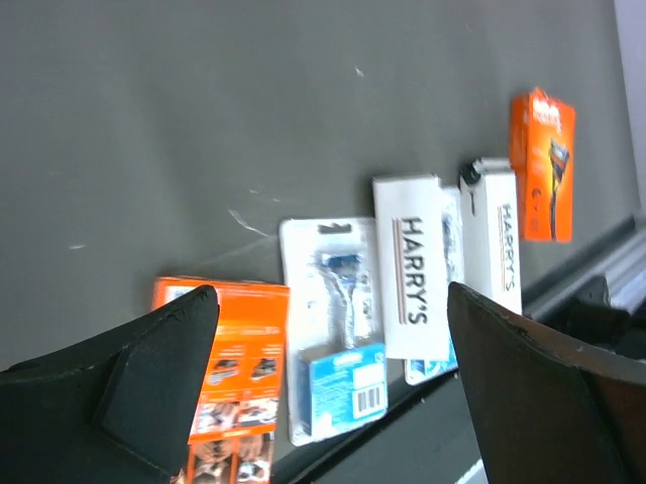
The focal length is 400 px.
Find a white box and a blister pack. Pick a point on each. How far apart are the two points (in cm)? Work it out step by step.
White box: pixel (407, 201), depth: about 34.8 cm
Blister pack: pixel (337, 392), depth: about 34.4 cm
Offset across the image: about 17.9 cm
Depth offset = 34.8 - 34.4 = 0.4 cm
Distance = sqrt(offset across the image^2 + depth offset^2) = sqrt(17.9^2 + 0.4^2) = 17.9 cm
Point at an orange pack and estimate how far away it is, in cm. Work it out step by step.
Location: (541, 136)
Edge pixels: (539, 240), (543, 91)
Size in the image = sqrt((543 - 539)^2 + (240 - 91)^2) = 149 px
Actual size: about 18.5 cm
Depth = focal length * actual size / size in the image = 400 * 18.5 / 149 = 49.7 cm
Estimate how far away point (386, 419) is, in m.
0.403
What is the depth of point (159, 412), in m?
0.100
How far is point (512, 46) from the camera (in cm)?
48.2
